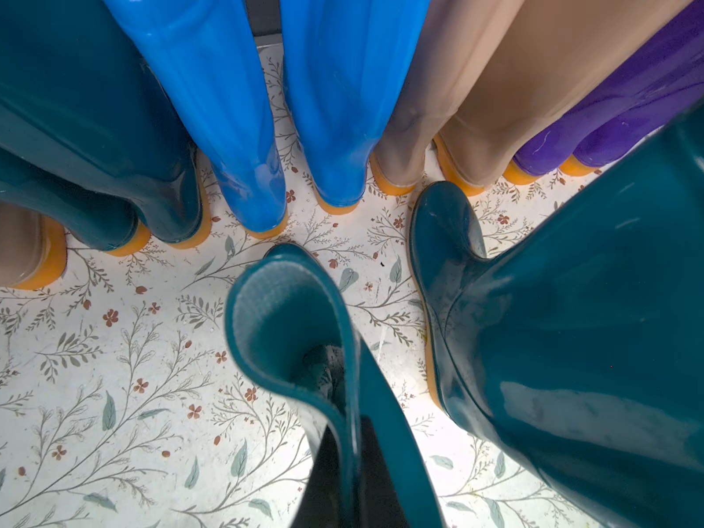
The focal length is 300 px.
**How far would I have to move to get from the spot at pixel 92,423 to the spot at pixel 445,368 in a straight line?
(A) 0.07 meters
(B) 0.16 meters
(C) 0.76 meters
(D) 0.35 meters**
D

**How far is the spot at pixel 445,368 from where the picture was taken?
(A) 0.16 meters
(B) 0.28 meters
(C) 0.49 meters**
B

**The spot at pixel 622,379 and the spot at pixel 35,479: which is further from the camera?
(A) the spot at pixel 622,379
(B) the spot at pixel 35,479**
B

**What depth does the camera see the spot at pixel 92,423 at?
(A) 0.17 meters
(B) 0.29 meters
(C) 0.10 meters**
B

